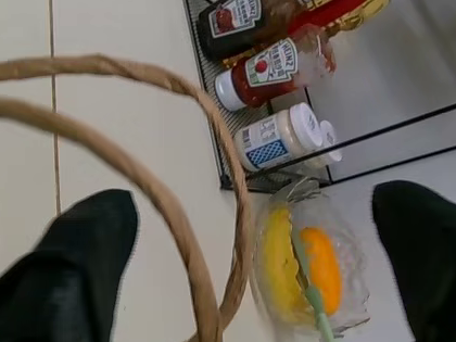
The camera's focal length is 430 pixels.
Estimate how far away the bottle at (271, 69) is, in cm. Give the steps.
Physical size ≈ 14.6 cm
Opposite edges: (216, 93), (330, 45)
Size in pixels = √((330 - 216)² + (93 - 45)²) = 124 px
Distance = focal length · physical size / size in pixels = 430 · 14.6 / 124 = 50.6 cm
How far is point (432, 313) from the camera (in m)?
0.075
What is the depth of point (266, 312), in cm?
47.6
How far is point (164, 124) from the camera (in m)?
0.428
